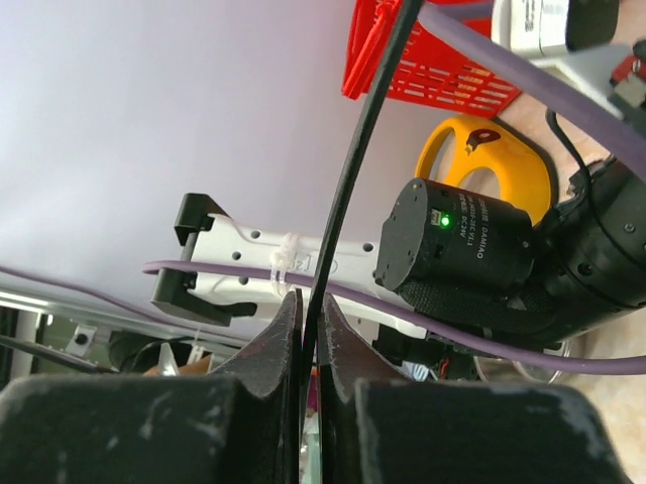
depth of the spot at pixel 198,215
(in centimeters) The camera is 30.6cm from the spot at pixel 198,215.
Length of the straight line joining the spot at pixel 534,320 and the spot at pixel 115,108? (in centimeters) Somewhere around 74.5cm.
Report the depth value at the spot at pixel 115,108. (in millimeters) Maybe 697mm.
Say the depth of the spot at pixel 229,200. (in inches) About 30.5in.
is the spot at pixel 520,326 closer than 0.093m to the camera no
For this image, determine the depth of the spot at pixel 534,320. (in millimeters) 195mm from the camera.
